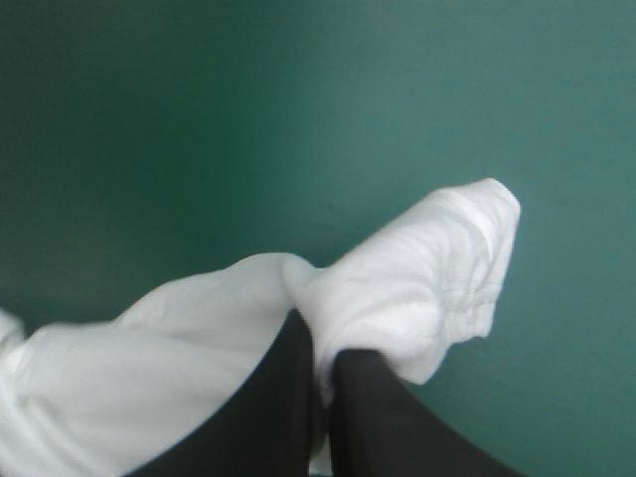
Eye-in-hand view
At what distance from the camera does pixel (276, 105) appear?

approx. 11.2 inches

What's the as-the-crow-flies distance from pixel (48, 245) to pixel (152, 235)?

approx. 2.7 inches

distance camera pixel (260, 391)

approx. 3.2 inches

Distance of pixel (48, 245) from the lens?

approx. 12.1 inches

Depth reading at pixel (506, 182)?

approx. 10.5 inches

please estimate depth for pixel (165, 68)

approx. 11.6 inches

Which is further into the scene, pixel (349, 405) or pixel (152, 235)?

pixel (152, 235)

